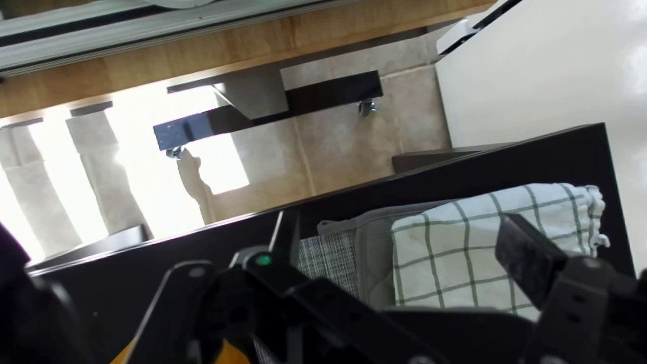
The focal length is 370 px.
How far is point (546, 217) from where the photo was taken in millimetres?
362

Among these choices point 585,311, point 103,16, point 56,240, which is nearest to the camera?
point 585,311

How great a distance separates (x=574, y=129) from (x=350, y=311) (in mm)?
424

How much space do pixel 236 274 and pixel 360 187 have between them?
281 mm

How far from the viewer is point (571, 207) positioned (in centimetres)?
36.1

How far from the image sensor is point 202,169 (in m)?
1.226

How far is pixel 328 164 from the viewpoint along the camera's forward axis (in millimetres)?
1247

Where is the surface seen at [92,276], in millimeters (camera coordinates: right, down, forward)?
(-238, 96, 378)

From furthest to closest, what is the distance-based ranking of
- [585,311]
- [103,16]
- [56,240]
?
[56,240] → [103,16] → [585,311]

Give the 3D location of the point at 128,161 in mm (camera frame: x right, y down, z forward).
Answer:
(-645, -71, 1210)

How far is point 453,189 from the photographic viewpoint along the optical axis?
1.292ft

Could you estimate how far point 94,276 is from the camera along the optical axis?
378 millimetres

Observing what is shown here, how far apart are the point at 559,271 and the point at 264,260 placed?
0.307ft

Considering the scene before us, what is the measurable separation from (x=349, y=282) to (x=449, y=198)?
0.139m

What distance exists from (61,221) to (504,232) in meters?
1.419

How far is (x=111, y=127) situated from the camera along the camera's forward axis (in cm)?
119.9

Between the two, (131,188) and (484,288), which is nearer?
(484,288)

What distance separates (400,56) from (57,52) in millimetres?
1056

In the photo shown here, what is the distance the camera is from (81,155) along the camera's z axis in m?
1.201

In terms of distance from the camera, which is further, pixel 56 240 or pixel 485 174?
pixel 56 240

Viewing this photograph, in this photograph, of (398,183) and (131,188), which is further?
(131,188)

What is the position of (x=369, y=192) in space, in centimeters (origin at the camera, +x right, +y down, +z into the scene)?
(4.5, 1.1, 38.8)

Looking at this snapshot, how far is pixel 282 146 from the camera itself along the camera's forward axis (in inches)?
48.52
